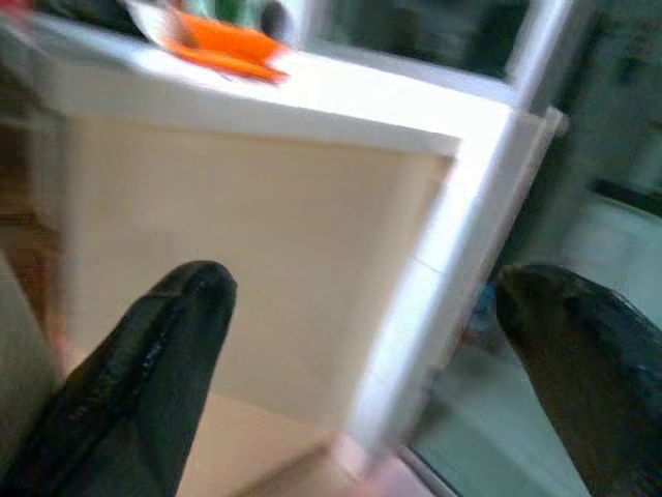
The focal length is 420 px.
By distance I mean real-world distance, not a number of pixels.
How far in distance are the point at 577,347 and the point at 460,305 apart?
79.7 centimetres

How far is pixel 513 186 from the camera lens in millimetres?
734

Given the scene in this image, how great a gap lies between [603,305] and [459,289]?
2.552 ft

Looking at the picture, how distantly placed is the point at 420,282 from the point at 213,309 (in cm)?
74.6

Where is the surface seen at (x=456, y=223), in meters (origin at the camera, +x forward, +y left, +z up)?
(0.751, -0.222, 0.036)

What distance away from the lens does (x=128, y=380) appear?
0.060 meters

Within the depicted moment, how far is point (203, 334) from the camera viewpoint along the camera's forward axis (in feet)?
0.271

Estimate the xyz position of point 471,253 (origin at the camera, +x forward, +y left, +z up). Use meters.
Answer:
(0.783, -0.258, -0.019)

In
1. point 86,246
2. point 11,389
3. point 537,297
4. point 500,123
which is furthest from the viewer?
point 500,123

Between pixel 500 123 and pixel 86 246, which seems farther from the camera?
pixel 500 123

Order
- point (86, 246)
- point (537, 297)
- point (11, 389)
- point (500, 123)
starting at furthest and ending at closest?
point (500, 123) > point (86, 246) > point (537, 297) > point (11, 389)

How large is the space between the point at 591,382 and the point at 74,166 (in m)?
0.372

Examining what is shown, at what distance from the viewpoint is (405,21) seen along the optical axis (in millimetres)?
908

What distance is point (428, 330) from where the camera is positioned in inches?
33.16

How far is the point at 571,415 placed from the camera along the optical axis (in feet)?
0.247

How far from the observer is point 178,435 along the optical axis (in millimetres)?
73

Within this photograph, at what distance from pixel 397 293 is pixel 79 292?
57.4 cm

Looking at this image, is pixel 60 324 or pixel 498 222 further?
pixel 498 222

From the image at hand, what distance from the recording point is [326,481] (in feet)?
3.067

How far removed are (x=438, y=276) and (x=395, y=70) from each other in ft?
1.309

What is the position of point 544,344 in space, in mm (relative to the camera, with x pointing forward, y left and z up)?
(83, -42, -20)

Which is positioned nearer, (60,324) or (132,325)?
(132,325)

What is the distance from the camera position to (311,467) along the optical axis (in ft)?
3.084
